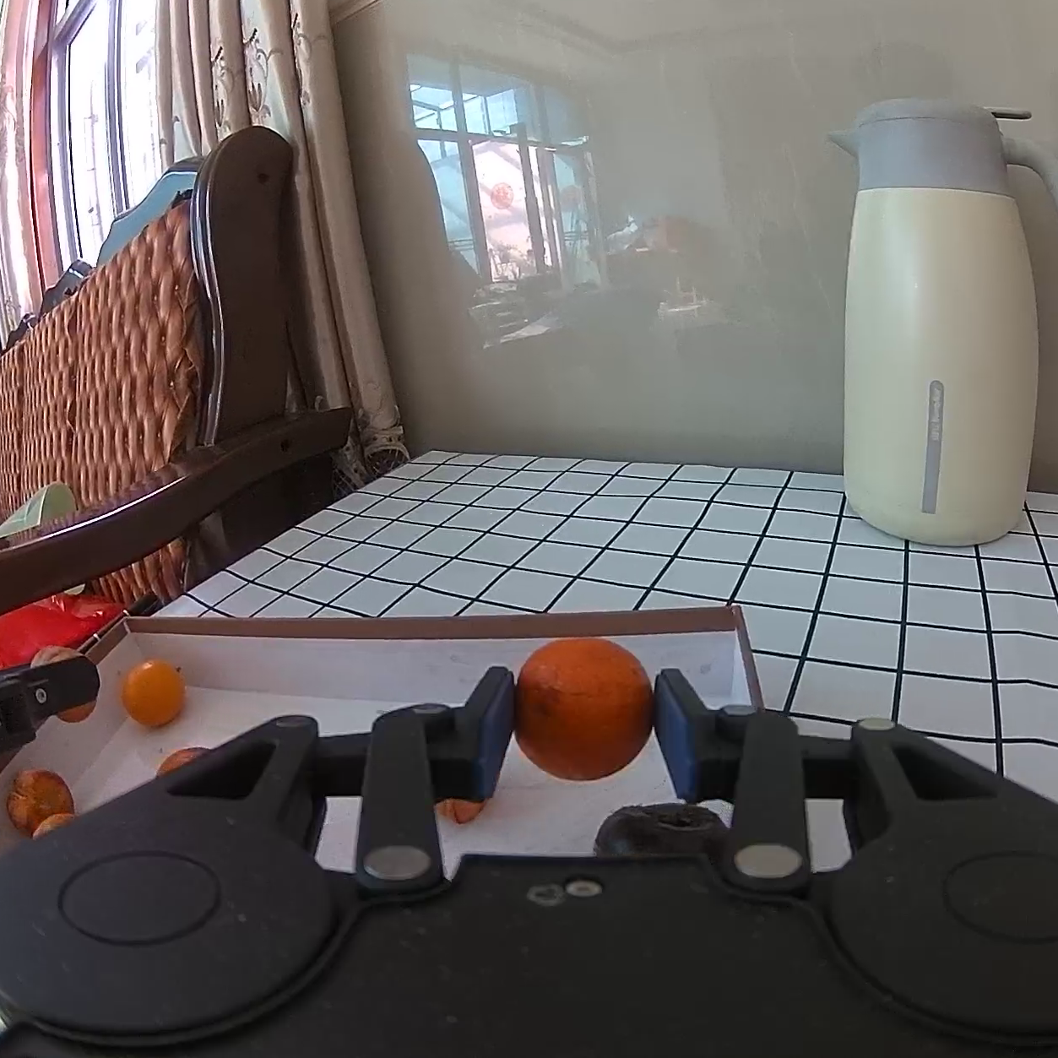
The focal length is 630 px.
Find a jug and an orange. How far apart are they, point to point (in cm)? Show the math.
Jug: pixel (940, 301), depth ≈ 29.3 cm
Orange: pixel (583, 693), depth ≈ 13.0 cm
Difference in the image plane ≈ 25.6 cm
Depth difference = 29.3 − 13.0 = 16.3 cm
Total distance = √(difference in the image plane² + depth difference²) = √(25.6² + 16.3²) = 30.3 cm
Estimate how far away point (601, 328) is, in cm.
54.8
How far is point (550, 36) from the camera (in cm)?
44.0
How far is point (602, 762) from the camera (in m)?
0.130
